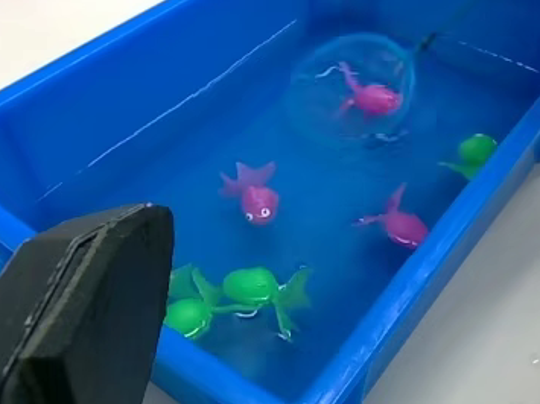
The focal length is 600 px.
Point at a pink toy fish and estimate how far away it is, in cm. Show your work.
Position in the image: (259, 201)
Opposite edges: (221, 193), (276, 193)
Apparent size = 276 - 221 = 55 px
True size ~ 2.8 cm
Distance from the camera = focal length * true size / apparent size = 600 * 2.8 / 55 = 30.5 cm
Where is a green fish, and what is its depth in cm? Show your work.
Position in the image: (253, 289)
Opposite edges: (235, 302), (308, 304)
Apparent size = sqrt((308 - 235)**2 + (304 - 302)**2) = 73 px
True size ~ 3.1 cm
Distance from the camera = focal length * true size / apparent size = 600 * 3.1 / 73 = 25.5 cm
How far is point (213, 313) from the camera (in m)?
0.251
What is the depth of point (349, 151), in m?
0.322
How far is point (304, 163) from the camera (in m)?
0.312
